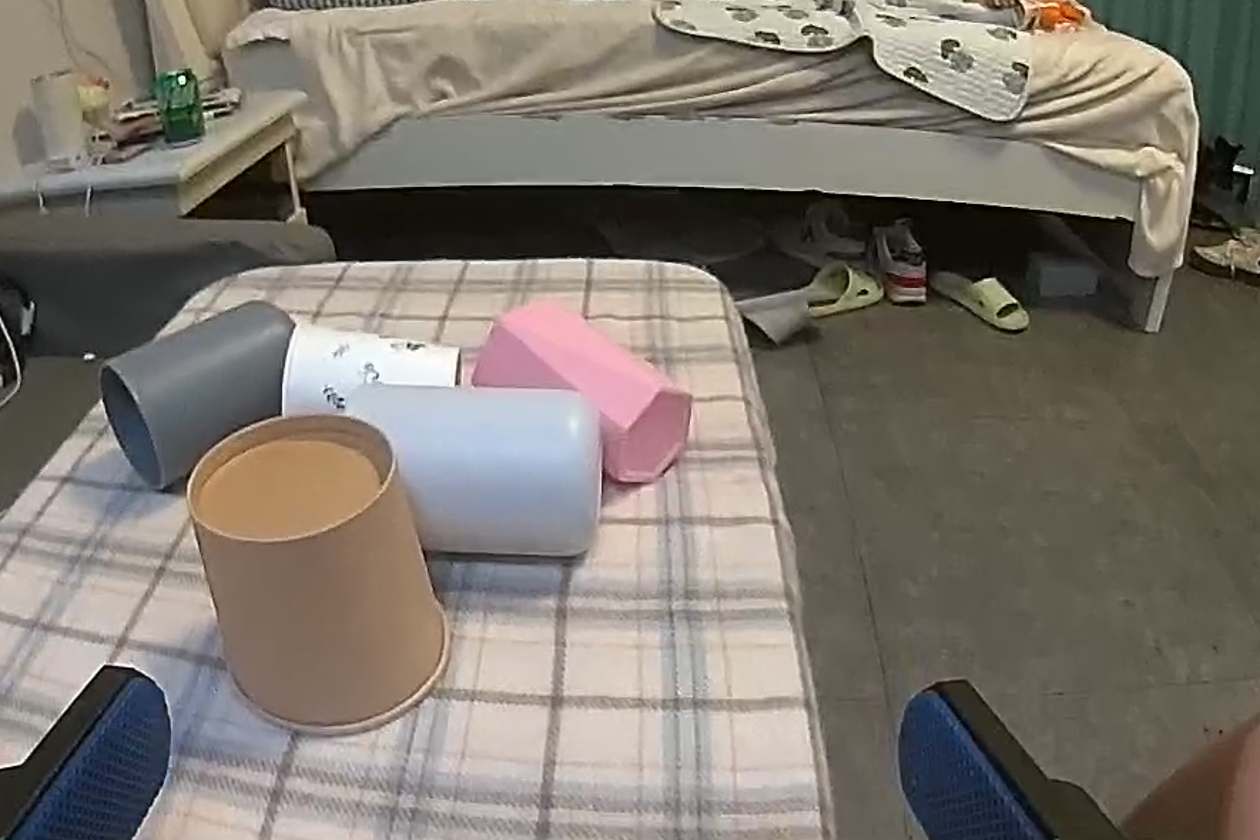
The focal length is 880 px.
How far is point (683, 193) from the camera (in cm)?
191.5
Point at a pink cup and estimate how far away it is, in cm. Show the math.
Pixel: (542, 345)
Edge pixels: (493, 326), (678, 454)
Span in pixels = √((678 - 493)² + (454 - 326)²) = 225 px
Actual span ≈ 10.9 cm
Depth = focal length · actual span / span in pixels = 880 · 10.9 / 225 = 42.6 cm
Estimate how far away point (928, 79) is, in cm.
137.6
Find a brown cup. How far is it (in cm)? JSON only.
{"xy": [328, 615], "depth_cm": 27.4}
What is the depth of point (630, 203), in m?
1.954
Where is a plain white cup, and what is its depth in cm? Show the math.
Pixel: (503, 467)
Edge pixels: (470, 554), (475, 388)
Span in pixels = √((475 - 470)² + (554 - 388)²) = 166 px
Actual span ≈ 6.7 cm
Depth = focal length · actual span / span in pixels = 880 · 6.7 / 166 = 35.5 cm
